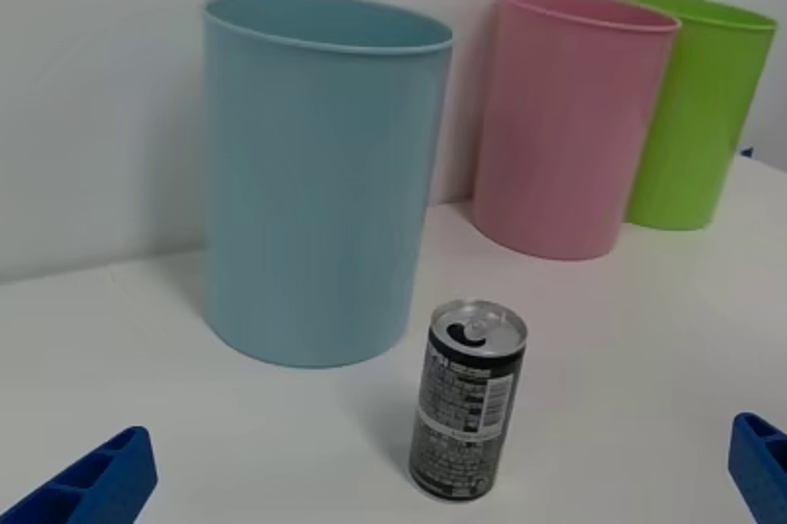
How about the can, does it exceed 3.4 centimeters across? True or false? true
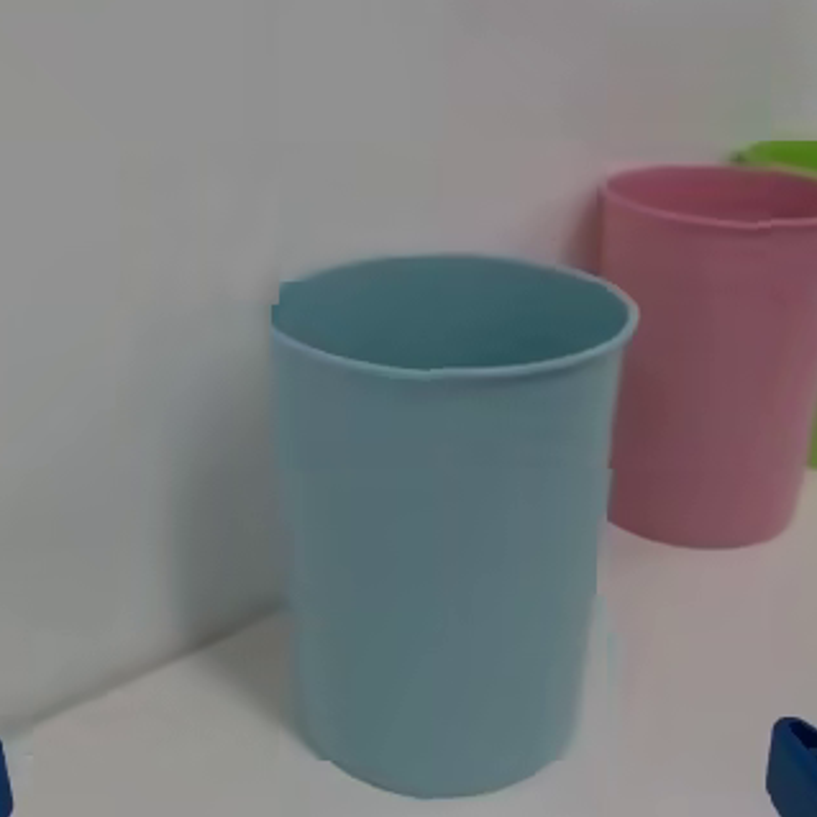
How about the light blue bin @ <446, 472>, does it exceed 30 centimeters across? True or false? false
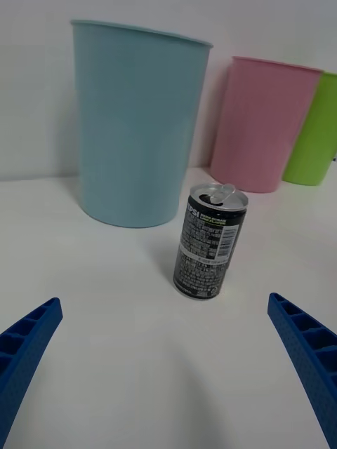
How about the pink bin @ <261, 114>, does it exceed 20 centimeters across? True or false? false
